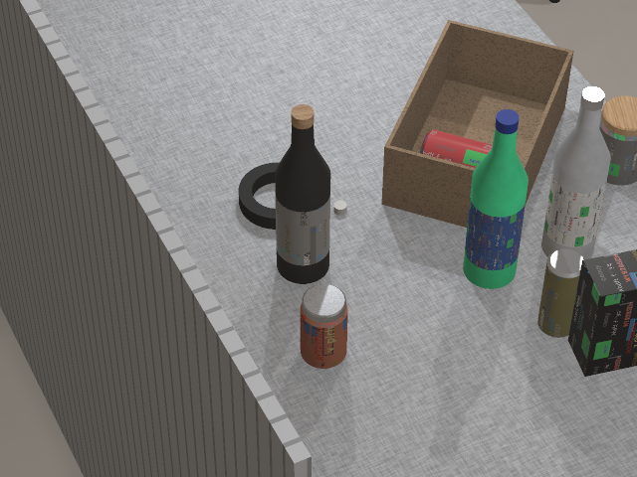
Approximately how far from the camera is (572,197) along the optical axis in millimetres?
2354

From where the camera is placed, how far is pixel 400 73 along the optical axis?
2733 millimetres

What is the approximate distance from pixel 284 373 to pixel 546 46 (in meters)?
0.68

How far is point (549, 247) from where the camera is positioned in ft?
8.04

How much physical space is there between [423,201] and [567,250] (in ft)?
0.92

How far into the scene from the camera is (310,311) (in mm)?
2249

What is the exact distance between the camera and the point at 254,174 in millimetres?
2544

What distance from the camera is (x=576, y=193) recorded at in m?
2.35

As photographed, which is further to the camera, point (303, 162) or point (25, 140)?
point (25, 140)

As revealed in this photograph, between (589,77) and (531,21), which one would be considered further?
(589,77)

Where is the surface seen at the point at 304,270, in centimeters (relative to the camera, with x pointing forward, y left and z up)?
(240.9, 2.0, -4.6)

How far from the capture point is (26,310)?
3.22 meters

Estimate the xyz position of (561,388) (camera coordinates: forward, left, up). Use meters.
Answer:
(2.308, -0.329, -0.202)

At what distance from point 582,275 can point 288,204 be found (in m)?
0.41

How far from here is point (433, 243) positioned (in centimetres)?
248.4

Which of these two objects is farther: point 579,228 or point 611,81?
point 611,81

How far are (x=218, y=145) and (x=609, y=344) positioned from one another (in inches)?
27.57
